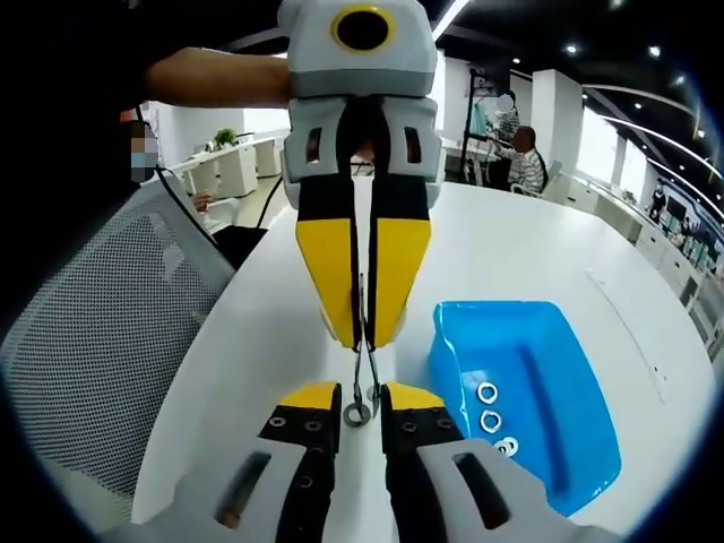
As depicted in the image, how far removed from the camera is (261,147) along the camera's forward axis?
3299 mm

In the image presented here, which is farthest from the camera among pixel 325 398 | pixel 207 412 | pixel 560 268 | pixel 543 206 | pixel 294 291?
pixel 543 206

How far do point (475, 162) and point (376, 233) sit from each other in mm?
2336

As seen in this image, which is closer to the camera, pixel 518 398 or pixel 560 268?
pixel 518 398

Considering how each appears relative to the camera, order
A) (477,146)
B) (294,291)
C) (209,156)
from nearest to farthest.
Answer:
(294,291) < (477,146) < (209,156)

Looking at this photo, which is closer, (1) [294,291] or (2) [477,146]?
(1) [294,291]

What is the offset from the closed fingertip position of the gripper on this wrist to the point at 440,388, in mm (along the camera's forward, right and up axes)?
(19, 48, -14)

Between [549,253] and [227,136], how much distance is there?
394.8 centimetres

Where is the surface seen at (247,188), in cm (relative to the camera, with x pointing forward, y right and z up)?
(296.0, -166.1, 126.1)

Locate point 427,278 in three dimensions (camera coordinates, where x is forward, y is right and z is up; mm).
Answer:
(276, 75, -2)

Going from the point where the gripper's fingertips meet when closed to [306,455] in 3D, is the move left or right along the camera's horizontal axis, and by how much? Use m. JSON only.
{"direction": "left", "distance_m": 0.021}

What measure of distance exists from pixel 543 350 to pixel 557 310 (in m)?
0.038

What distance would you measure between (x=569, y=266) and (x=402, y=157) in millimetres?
412

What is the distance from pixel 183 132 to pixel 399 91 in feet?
16.337

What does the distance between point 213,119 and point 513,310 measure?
4710 millimetres

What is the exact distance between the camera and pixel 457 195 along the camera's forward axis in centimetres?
55.7

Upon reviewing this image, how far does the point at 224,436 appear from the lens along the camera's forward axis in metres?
0.123

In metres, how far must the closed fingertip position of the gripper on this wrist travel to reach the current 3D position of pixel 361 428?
0.045

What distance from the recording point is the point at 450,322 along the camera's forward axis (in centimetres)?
17.1

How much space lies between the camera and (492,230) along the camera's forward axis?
1.299 ft

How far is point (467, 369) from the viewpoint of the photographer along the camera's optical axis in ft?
0.573

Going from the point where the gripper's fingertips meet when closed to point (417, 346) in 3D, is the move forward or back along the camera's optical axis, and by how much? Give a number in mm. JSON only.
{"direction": "forward", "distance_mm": 74}

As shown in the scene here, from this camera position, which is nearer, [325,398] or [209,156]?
[325,398]

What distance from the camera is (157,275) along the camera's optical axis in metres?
0.184

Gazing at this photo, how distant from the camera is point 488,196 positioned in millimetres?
579

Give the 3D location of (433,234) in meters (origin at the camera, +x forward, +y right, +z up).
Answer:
(0.370, 0.113, 0.068)

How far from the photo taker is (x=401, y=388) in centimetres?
9.7
